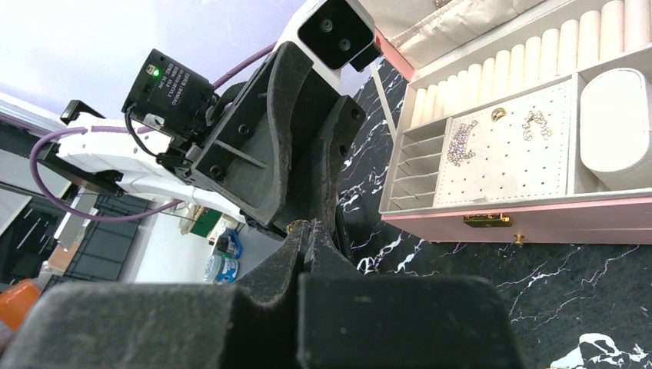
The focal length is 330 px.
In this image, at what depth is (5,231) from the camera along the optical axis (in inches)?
93.42

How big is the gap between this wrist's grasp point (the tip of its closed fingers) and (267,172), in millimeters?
36

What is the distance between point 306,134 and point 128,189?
0.407m

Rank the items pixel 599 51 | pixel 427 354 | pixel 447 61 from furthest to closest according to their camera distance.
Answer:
pixel 447 61 → pixel 599 51 → pixel 427 354

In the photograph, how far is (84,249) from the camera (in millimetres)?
2317

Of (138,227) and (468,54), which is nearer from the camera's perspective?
(468,54)

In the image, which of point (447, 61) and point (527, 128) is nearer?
point (527, 128)

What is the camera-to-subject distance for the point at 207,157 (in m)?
0.192

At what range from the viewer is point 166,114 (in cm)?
25.3

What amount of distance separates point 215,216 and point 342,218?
0.653 meters

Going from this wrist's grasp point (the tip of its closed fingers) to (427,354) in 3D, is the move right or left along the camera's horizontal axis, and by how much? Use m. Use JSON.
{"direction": "right", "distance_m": 0.017}

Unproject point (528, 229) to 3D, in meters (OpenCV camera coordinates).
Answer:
(0.158, 0.032, 0.258)

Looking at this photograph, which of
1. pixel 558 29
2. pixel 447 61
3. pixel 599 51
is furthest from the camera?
pixel 447 61

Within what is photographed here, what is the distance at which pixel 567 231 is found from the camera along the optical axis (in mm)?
239

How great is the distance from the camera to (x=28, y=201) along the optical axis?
8.158 ft

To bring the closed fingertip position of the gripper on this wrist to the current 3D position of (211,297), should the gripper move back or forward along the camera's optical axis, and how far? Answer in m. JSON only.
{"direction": "back", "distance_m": 0.115}

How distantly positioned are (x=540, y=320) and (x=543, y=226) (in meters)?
0.080

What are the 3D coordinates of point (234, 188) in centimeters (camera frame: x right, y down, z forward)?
(-4.9, 0.0, 17.8)

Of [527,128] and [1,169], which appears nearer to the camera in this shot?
[527,128]

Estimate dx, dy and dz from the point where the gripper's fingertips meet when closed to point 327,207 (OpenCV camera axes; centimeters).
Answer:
(0.9, -0.7, 2.0)

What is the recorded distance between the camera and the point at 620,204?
18.4cm

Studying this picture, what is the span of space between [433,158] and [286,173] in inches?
8.25

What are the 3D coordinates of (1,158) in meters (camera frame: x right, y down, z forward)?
(-2.399, -0.216, 2.440)

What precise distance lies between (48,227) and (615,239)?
10.806ft

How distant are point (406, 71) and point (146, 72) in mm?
279

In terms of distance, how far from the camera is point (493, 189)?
0.824 feet

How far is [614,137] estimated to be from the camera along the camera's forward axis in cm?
19.2
